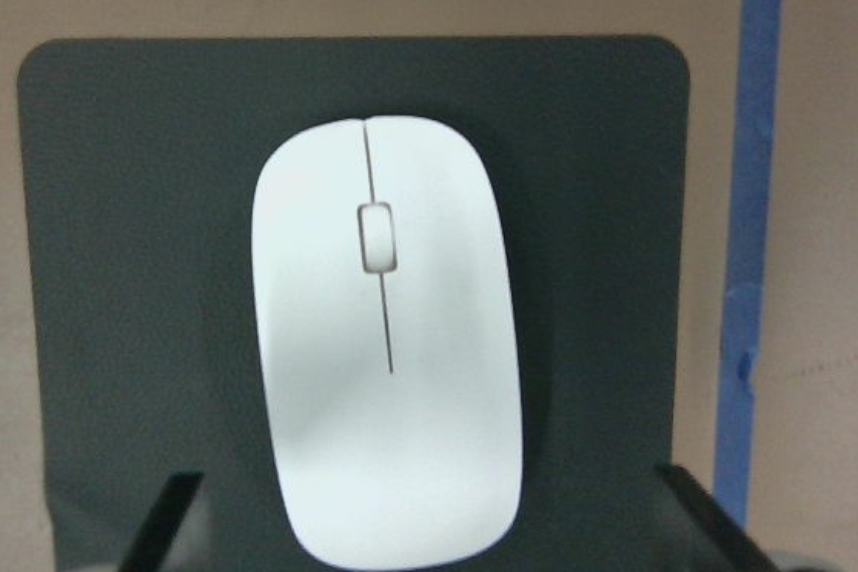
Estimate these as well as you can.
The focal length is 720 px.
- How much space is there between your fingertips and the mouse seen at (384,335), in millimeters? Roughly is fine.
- 34 mm.
